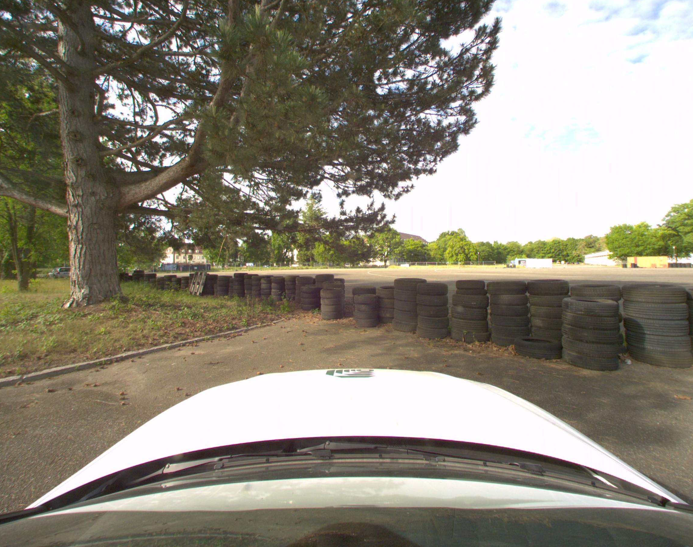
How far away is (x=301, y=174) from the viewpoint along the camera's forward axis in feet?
12.8

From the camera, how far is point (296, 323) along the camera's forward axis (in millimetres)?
7661

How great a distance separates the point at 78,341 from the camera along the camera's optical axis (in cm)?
505

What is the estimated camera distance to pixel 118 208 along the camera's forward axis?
7.75 meters

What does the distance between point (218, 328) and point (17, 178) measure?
1409 centimetres

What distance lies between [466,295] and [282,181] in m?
3.95

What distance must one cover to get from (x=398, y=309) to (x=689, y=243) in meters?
113

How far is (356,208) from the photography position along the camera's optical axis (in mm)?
10802

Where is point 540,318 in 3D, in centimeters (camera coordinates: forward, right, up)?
(509, 333, -76)

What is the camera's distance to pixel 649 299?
4.19 m

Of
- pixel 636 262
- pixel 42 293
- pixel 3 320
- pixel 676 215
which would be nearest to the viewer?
pixel 3 320

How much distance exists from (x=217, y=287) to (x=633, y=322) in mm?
14510

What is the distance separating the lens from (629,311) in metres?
4.41

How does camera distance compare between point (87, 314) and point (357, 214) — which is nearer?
point (87, 314)

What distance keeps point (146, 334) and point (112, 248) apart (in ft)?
11.9

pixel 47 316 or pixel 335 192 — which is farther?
pixel 335 192

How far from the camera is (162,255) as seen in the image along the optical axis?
549 inches

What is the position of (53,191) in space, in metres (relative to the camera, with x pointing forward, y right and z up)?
(12.15, -12.34, 3.39)

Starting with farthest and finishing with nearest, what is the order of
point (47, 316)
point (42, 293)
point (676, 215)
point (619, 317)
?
1. point (676, 215)
2. point (42, 293)
3. point (47, 316)
4. point (619, 317)

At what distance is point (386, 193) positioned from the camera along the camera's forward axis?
794 cm

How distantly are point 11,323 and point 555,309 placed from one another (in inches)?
421

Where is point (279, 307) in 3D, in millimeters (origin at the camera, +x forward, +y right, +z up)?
(9764, -2212, -1102)

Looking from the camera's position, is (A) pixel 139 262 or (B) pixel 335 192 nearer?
(B) pixel 335 192
